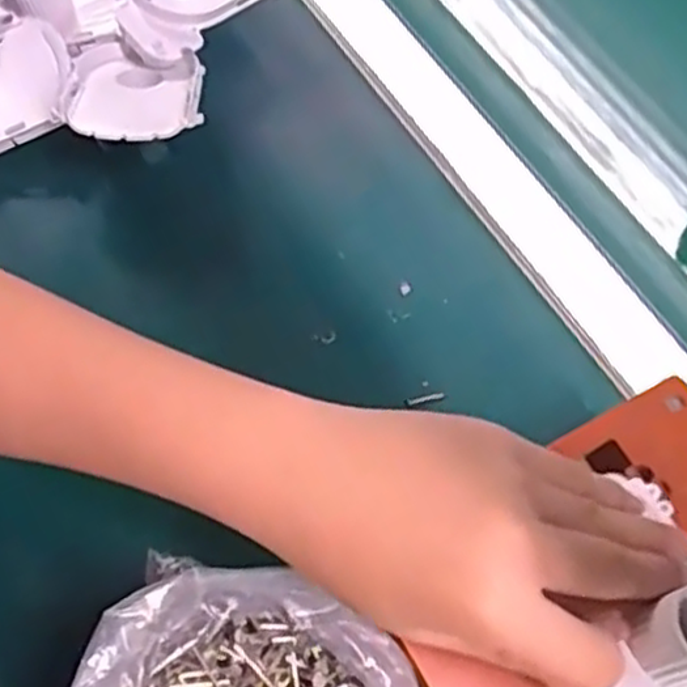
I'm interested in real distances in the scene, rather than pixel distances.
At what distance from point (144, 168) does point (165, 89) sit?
0.04 meters

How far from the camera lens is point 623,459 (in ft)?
1.11

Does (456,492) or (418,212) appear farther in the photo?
(418,212)

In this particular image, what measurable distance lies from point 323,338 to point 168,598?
16.2cm

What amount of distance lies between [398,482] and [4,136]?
27.7cm

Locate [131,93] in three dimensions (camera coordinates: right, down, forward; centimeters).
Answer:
(-10.8, -12.7, 41.6)

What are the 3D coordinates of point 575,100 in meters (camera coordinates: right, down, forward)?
(0.127, -0.136, 0.475)

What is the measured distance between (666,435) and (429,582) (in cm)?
13.7

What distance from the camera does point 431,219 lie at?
1.468ft

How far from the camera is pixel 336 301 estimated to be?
16.65 inches

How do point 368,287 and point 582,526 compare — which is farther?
point 368,287

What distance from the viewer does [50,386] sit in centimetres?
28.4

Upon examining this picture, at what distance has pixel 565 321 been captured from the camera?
1.461 ft

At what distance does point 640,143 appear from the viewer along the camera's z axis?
0.49 meters

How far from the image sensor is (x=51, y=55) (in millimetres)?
418

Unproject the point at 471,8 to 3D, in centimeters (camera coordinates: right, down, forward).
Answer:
(7.5, -19.8, 49.7)

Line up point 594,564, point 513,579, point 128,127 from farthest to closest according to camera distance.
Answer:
point 128,127
point 594,564
point 513,579

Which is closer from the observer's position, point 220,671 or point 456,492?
point 456,492

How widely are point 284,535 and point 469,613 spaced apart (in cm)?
6.0

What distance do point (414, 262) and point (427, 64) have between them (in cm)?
34.5

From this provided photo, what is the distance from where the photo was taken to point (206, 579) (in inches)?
11.41

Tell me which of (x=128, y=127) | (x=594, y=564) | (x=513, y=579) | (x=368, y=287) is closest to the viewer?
(x=513, y=579)

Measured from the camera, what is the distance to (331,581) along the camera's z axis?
0.27m
